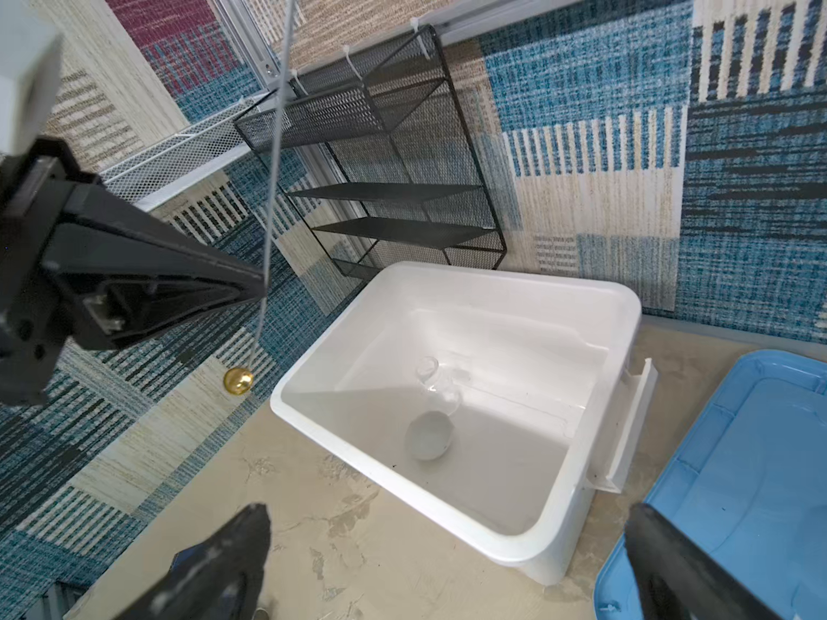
Query: Is a finger opening of 50 centimetres too small for the white bin at (528,337)?
Result: Nope
Query: In the image, to move the white bin at (528,337) to the blue lid, is the direction down or up?
Result: Down
Query: right or left: where does the white bin at (528,337) have to go to get to the blue lid?
Result: Right
